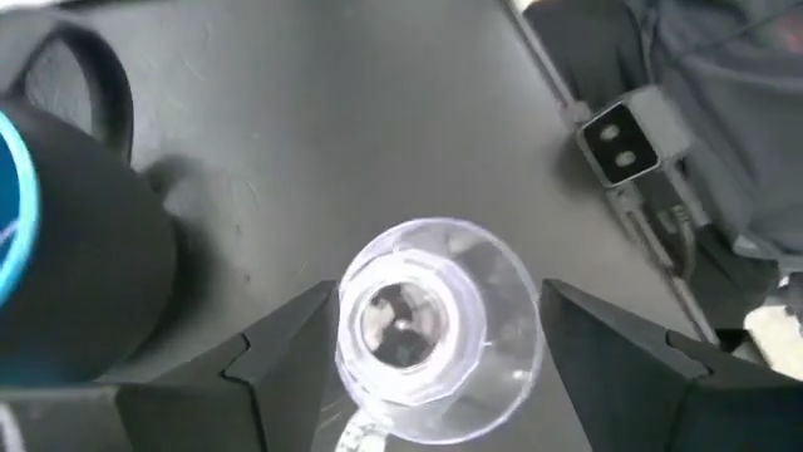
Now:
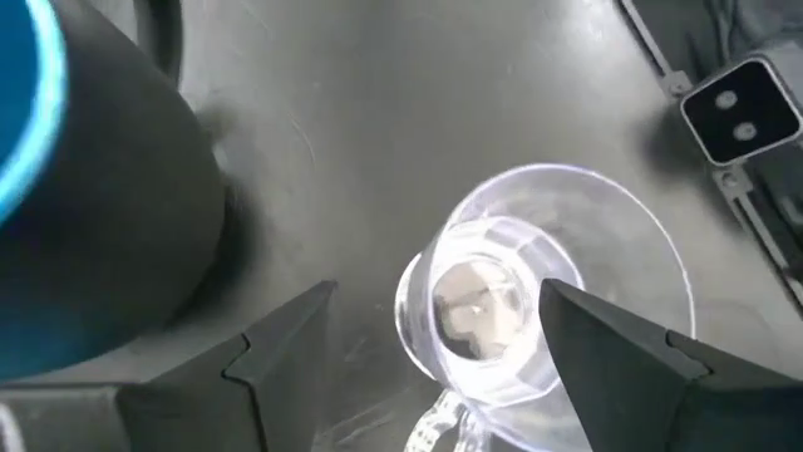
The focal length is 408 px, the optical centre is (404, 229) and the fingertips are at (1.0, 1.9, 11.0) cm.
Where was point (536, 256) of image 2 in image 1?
[448, 278]
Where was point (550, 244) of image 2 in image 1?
[455, 270]
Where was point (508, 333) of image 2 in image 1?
[430, 341]
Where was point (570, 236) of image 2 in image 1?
[472, 260]
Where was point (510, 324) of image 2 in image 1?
[431, 333]
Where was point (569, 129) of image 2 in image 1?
[488, 157]
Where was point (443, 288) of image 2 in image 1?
[371, 306]
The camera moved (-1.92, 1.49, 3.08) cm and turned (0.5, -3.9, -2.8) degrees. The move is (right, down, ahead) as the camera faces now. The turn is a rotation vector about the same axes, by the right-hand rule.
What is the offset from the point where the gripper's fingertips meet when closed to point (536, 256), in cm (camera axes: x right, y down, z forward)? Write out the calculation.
In image 1: (448, 278)
Lens distortion: small
With the camera's turn undone = (448, 278) rotated by (-0.5, 3.9, 2.8) degrees = (474, 285)
Parallax in x = 474 - 536 = -62 px
Pixels from centre = 474 - 404 = 70 px
Depth = (focal length * move right - pixels from centre * move ahead) / parallax = (408 * (-1.92) - 70 * 3.08) / (-62) = (-783.36 - 215.6) / (-62) = -998.96 / (-62) = 16.1 cm
Right of the camera = (x - centre x) * depth / focal length = (536 - 404) * 16.1 / 408 = 5.2 cm
Down from the camera = (y - centre y) * depth / focal length = (256 - 229) * 16.1 / 408 = 1.1 cm
From the fingertips = (right, down, depth) - fingertips = (5.2, 1.1, 16.1) - (1.0, 1.9, 11.0) = (4.2, -0.8, 5.1) cm
Would the fingertips close on that exact spot? no
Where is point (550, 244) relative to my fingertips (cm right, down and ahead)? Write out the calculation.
In image 1: (455, 270)
Lens distortion: small
With the camera's turn undone = (455, 270) rotated by (-0.5, 3.9, 2.8) degrees = (481, 277)
Parallax in x = 481 - 550 = -69 px
Pixels from centre = 481 - 404 = 77 px
Depth = (focal length * move right - pixels from centre * move ahead) / parallax = (408 * (-1.92) - 77 * 3.08) / (-69) = (-783.36 - 237.16) / (-69) = -1020.52 / (-69) = 14.8 cm
Right of the camera = (x - centre x) * depth / focal length = (550 - 404) * 14.8 / 408 = 5.3 cm
Down from the camera = (y - centre y) * depth / focal length = (244 - 229) * 14.8 / 408 = 0.5 cm
From the fingertips = (right, down, depth) - fingertips = (5.3, 0.5, 14.8) - (1.0, 1.9, 11.0) = (4.3, -1.4, 3.8) cm
Would the fingertips close on that exact spot? no
